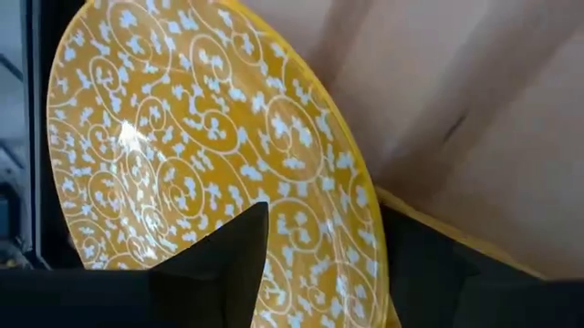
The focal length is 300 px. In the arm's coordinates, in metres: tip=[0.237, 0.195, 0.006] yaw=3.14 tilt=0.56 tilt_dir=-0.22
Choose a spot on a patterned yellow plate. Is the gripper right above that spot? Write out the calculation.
Patterned yellow plate: pixel (202, 137)
Going straight down, the gripper lands at: (321, 218)
Offset right in the image ≈ -0.058 m
Offset up in the image ≈ 0.027 m
Image right, in the arm's axes = (cos(yaw), sin(yaw)) = (cos(3.14), sin(3.14)) = (-1.000, 0.002)
Image up, in the arm's axes = (-sin(yaw), cos(yaw)) = (-0.002, -1.000)
Move = offset right × image right + offset up × image up = -0.058 × (-1.000, 0.002) + 0.027 × (-0.002, -1.000) = (0.058, -0.027) m
Target = tip + move = (0.237, 0.195) + (0.058, -0.027) = (0.295, 0.168) m
Length of the move = √(0.058² + (-0.027)²) = 0.064 m
Lined up (within 0.02 m)? 0.064 ≥ 0.02, so no
